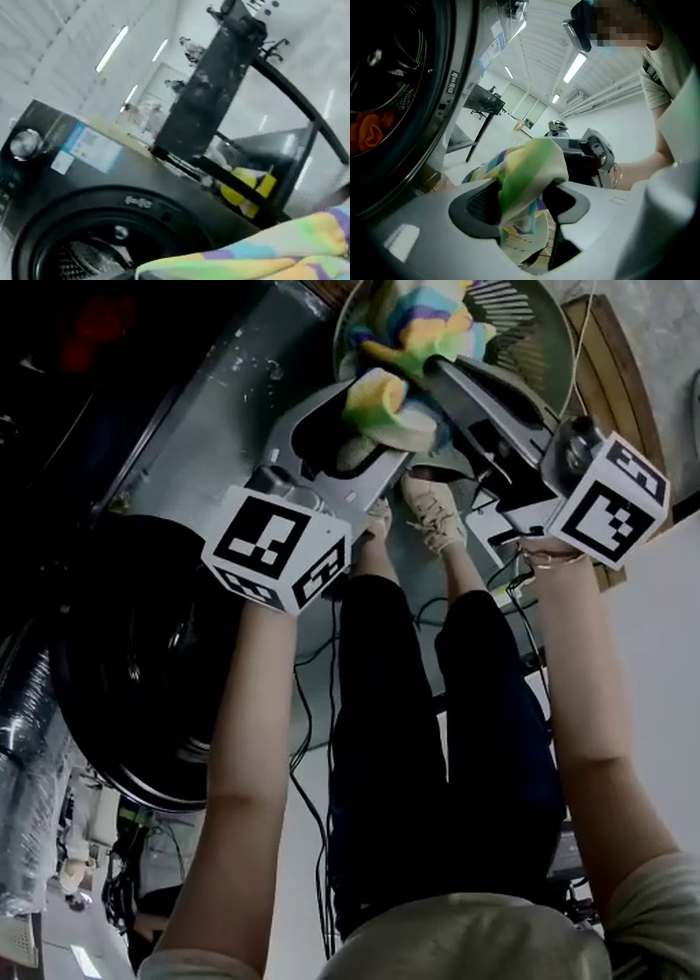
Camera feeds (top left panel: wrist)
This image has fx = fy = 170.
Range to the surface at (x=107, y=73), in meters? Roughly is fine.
3.92 meters
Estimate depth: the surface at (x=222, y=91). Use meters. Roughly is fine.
0.54 meters
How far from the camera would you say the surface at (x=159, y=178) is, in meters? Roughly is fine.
0.32 meters
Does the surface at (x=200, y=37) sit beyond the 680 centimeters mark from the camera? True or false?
false
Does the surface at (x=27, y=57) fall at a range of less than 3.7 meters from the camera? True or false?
true
